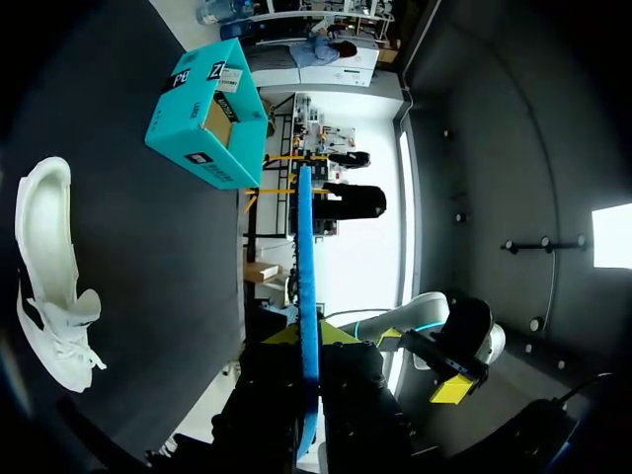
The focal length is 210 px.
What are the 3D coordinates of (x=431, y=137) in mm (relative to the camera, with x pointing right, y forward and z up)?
(2022, 2871, 1806)

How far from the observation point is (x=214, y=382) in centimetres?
181.0

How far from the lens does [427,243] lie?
2.864m

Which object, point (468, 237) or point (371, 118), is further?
point (371, 118)

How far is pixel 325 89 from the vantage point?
264.7cm

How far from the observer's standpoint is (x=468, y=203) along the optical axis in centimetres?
246.2

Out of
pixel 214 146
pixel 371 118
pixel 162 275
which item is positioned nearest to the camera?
pixel 214 146

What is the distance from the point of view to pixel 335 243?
3.160 metres

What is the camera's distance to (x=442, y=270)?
110.29 inches

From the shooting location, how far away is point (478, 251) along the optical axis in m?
2.262

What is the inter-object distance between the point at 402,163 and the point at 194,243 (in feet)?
11.141

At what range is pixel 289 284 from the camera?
2.627m

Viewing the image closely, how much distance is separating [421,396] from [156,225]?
4335 mm

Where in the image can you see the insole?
(307, 286)

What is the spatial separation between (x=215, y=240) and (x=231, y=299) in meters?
0.280

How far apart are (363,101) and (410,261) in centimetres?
272.0

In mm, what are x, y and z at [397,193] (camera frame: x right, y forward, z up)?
(1396, 3239, 822)

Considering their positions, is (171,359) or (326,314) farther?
(326,314)
